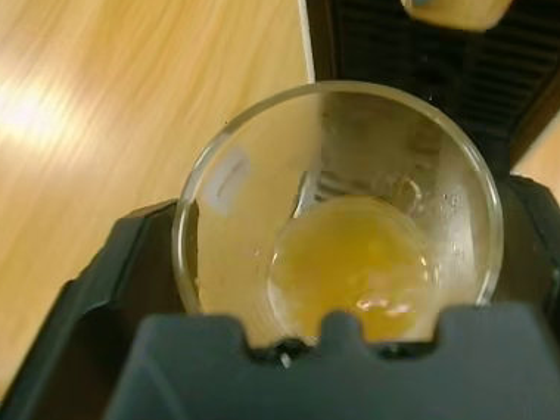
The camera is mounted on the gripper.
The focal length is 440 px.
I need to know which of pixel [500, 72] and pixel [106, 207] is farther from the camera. pixel [106, 207]
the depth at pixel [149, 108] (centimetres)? Around 25 cm.
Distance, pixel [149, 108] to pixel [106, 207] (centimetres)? 6 cm or so.
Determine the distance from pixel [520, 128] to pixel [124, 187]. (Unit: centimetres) Straight line: 18 cm.
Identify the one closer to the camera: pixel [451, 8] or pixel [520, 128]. pixel [451, 8]
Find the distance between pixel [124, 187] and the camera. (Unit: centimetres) 23 cm, roughly.
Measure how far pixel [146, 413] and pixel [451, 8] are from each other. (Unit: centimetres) Just about 8 cm.
